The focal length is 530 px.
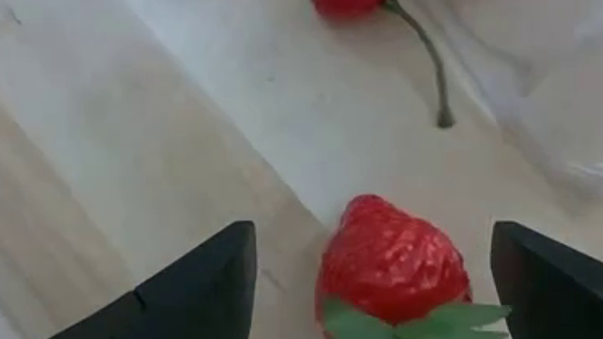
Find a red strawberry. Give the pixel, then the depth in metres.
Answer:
[389,263], 0.099 metres

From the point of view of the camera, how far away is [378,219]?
10.8cm

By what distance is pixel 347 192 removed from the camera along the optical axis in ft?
0.412

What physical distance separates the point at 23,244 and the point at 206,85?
6.2cm

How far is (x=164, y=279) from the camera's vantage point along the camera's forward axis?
8.0 cm

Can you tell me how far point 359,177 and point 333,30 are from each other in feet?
0.124

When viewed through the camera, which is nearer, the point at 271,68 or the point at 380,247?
the point at 380,247

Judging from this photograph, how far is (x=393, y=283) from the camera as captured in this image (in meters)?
0.098

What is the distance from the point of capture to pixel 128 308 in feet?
0.231

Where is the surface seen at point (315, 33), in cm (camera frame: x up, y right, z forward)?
(3.4, 0.4, 13.3)

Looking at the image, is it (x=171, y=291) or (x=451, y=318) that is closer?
(x=171, y=291)

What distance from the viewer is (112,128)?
0.140 m

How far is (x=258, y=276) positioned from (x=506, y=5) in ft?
0.291

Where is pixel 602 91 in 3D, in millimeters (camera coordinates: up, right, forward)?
(18, 70, 117)

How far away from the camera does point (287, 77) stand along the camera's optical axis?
13.3 cm

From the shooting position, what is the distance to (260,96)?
133 mm

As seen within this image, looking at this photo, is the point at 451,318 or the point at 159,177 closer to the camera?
the point at 451,318

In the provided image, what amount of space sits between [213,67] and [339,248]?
6.0cm
